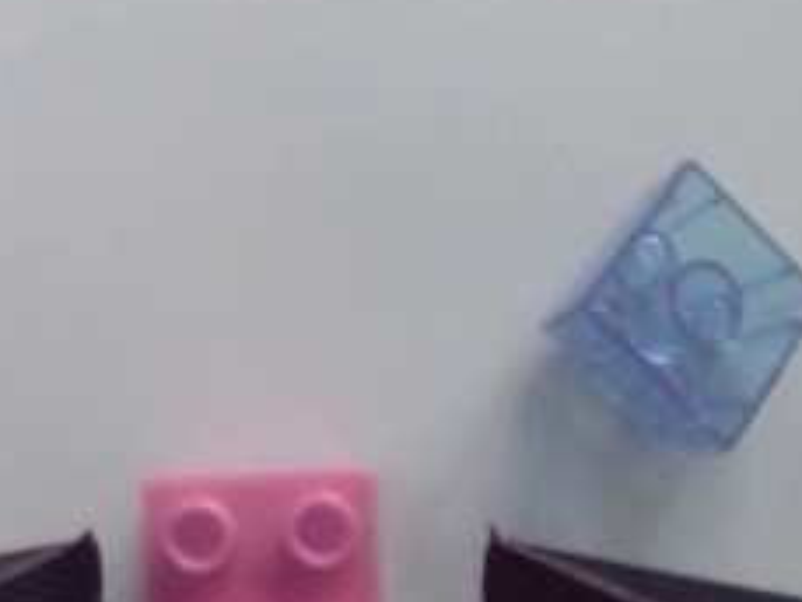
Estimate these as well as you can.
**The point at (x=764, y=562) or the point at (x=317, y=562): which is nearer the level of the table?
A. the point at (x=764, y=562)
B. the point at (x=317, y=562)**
A.

